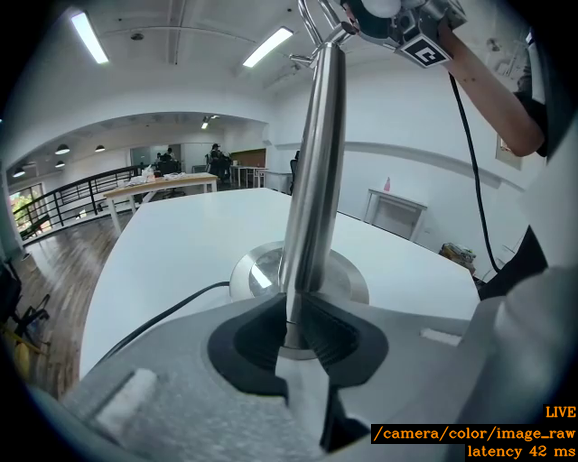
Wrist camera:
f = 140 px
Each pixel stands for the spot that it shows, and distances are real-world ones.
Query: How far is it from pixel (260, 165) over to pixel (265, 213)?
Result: 4658 millimetres
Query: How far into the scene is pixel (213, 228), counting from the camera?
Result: 293 millimetres
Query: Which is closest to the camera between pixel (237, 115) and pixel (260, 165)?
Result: pixel (237, 115)
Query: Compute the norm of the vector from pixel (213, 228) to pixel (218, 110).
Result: 3892 millimetres
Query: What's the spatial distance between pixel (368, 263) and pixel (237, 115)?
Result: 4178 millimetres
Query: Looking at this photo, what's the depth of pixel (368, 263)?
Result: 238 millimetres
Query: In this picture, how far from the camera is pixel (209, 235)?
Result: 264 millimetres
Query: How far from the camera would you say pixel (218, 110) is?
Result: 2450 millimetres
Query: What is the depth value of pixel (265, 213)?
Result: 410 millimetres
